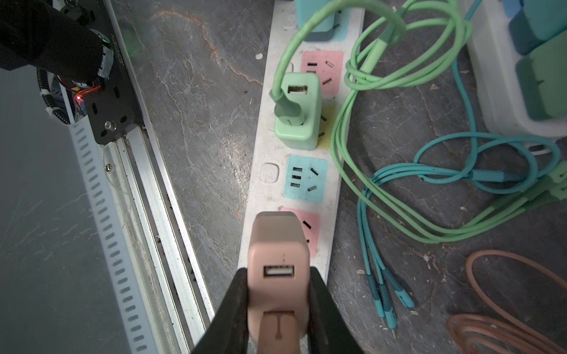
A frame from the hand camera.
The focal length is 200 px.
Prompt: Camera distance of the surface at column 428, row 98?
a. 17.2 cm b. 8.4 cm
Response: a. 17.2 cm

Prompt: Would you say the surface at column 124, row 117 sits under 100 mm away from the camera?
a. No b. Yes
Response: a. No

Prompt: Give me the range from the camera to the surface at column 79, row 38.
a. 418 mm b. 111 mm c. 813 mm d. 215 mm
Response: d. 215 mm

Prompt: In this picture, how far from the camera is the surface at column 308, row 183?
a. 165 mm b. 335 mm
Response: a. 165 mm

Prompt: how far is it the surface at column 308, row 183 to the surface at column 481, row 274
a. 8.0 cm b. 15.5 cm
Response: b. 15.5 cm

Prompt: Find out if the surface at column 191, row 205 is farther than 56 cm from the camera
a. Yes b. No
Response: b. No

